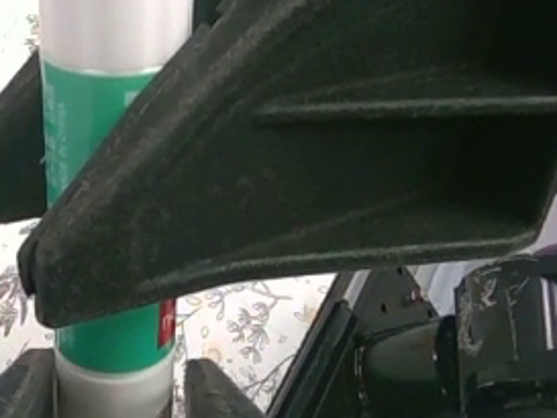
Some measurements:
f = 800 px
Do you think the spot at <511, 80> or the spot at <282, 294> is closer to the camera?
The spot at <511, 80>
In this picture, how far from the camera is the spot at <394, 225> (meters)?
~0.125 meters
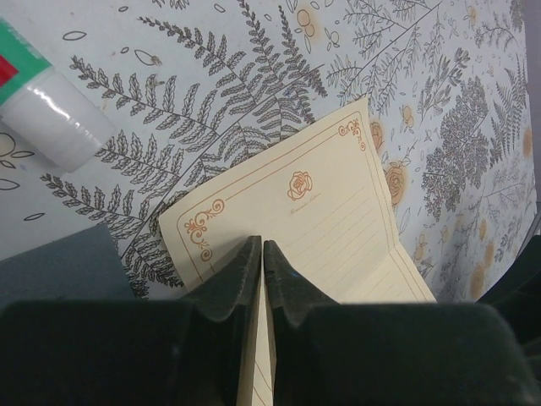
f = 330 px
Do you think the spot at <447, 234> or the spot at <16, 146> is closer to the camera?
The spot at <16, 146>
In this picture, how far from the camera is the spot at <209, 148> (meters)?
~0.135 meters
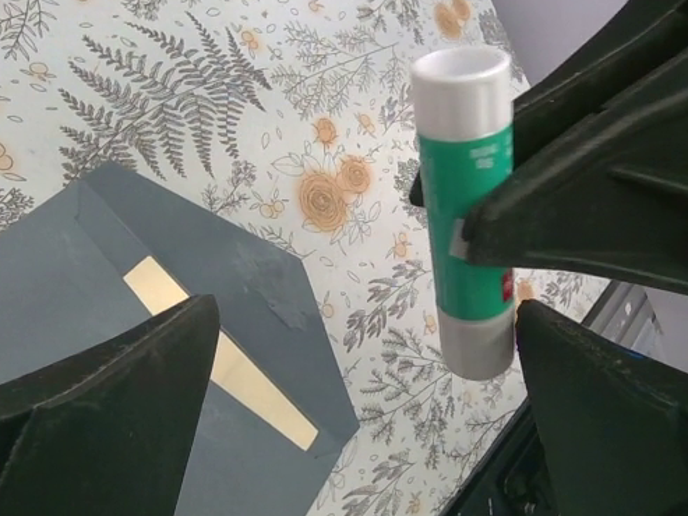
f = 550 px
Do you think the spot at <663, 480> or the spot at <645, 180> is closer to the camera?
The spot at <663, 480>
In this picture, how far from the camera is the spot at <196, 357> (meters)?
~0.134 meters
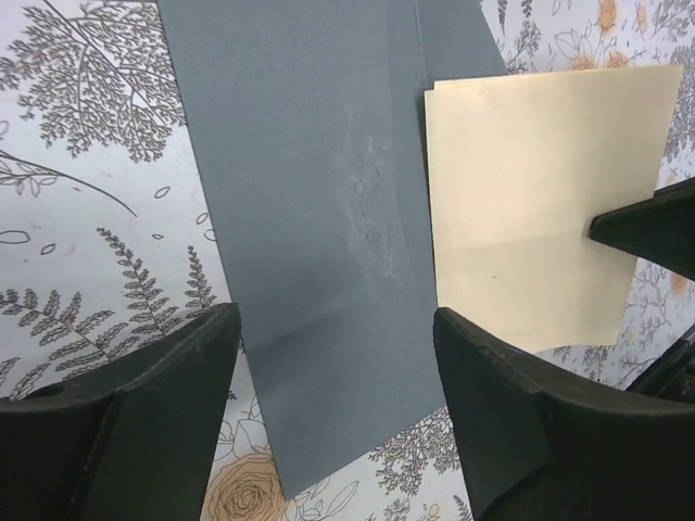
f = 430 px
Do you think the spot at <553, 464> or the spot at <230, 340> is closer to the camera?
The spot at <553, 464>
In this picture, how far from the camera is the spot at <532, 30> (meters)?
~0.230 meters
